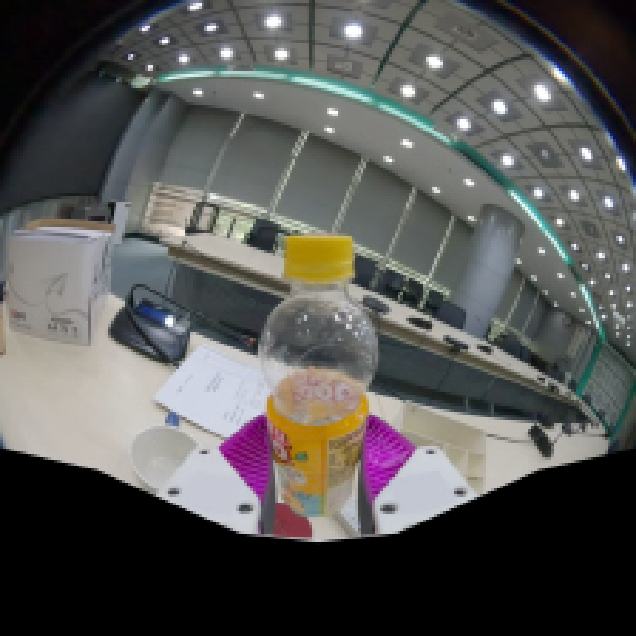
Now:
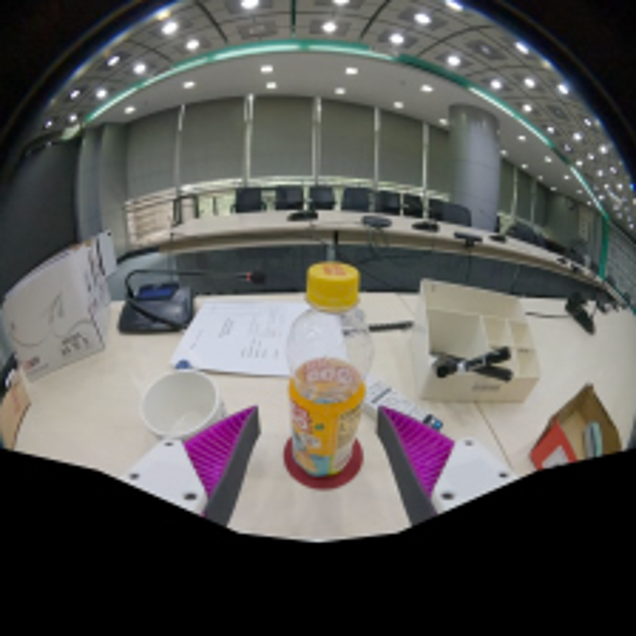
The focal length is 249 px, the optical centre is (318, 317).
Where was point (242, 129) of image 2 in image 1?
[286, 161]
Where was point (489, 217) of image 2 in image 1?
[483, 324]
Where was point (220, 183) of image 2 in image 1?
[245, 206]
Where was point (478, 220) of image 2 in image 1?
[471, 324]
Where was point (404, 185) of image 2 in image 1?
[411, 270]
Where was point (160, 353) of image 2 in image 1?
[145, 380]
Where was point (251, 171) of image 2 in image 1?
[277, 207]
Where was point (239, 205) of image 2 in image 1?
[254, 237]
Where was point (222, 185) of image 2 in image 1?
[246, 210]
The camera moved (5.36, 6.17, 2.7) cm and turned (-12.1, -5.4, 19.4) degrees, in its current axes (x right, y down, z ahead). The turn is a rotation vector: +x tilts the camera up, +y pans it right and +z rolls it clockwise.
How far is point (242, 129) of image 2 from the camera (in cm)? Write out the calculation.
In image 1: (286, 161)
Lens distortion: too large to triangulate
Depth by eye ≈ 359.9 cm
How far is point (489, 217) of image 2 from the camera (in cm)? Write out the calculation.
In image 1: (483, 324)
Lens distortion: too large to triangulate
Depth by eye ≈ 319.9 cm
